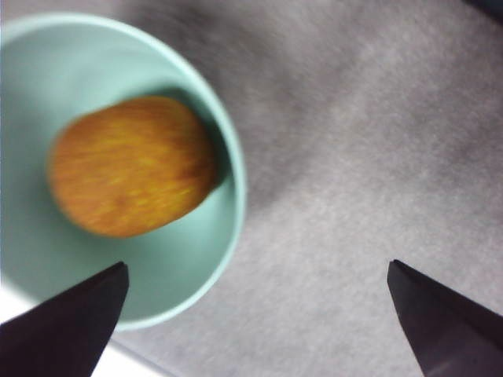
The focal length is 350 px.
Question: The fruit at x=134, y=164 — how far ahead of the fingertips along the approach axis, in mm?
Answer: 24 mm

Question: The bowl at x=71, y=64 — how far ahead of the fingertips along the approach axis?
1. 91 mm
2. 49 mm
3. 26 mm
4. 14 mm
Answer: 2

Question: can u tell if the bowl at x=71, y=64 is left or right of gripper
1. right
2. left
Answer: 2

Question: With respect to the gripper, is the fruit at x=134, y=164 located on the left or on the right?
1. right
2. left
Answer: 2

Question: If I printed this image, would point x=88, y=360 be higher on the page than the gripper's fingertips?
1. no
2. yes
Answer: 1

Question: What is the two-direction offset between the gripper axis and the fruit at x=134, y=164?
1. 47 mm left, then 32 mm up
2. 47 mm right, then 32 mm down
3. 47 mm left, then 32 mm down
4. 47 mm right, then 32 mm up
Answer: 1

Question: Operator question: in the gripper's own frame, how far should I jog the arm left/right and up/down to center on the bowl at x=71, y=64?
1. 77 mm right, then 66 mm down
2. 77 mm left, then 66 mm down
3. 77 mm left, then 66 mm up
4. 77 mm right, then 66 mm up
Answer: 3

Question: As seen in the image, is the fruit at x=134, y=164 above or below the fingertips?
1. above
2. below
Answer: 1

